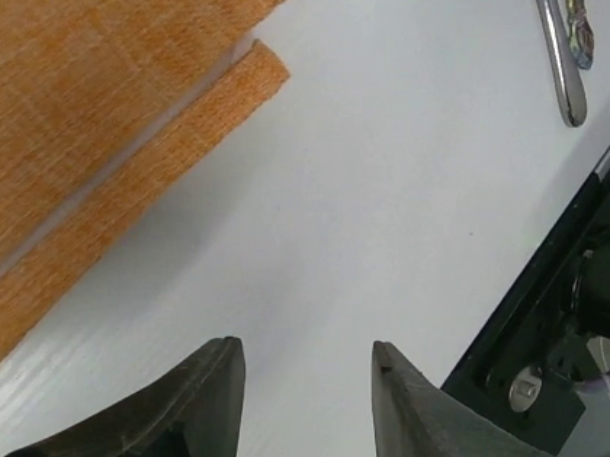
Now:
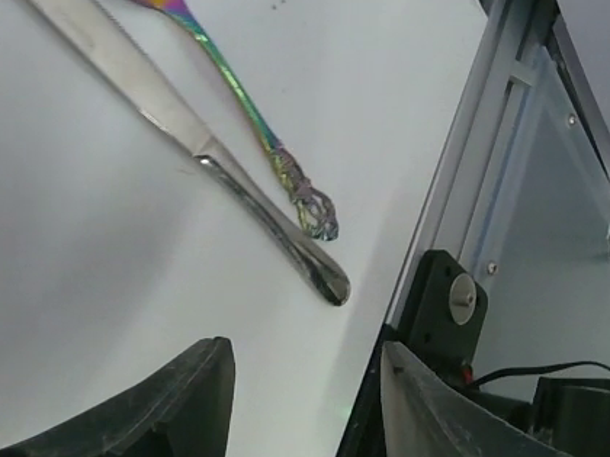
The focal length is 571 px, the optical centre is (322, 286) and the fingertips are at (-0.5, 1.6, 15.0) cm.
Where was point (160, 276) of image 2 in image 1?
[473, 27]
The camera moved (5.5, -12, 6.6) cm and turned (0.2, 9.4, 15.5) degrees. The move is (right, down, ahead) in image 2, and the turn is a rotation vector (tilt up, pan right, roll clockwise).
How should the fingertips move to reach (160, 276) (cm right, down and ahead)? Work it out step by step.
Match in image 1: (473, 27)
Lens distortion: small
With the camera's turn undone = (473, 27) rotated by (-0.2, -9.4, -15.5) degrees = (305, 16)
Disparity in y = 16 - 276 = -260 px
Pixels from centre = 16 - 286 = -270 px
Depth = (focal length * move down - pixels from centre * move ahead) / disparity = (571 * (-12) - (-270) * 6.6) / (-260) = (-6852 - (-1782)) / (-260) = -5070 / (-260) = 19.5 cm
Right of the camera = (x - centre x) * depth / focal length = (160 - 322) * 19.5 / 571 = -5.5 cm
Down from the camera = (y - centre y) * depth / focal length = (276 - 286) * 19.5 / 571 = -0.3 cm
Offset = (right, down, depth) - fingertips = (-5.5, -0.3, 19.5) - (-0.5, 1.6, 15.0) = (-5.0, -1.9, 4.5) cm
Between the fingers? no
